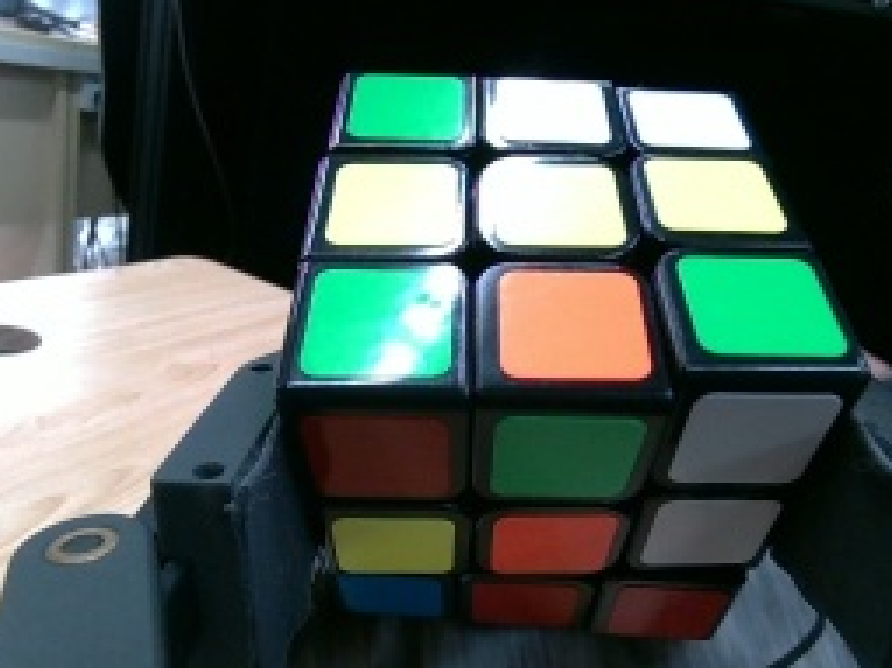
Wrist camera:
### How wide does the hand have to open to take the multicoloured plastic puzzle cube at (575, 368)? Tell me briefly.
Looks like 61 millimetres.

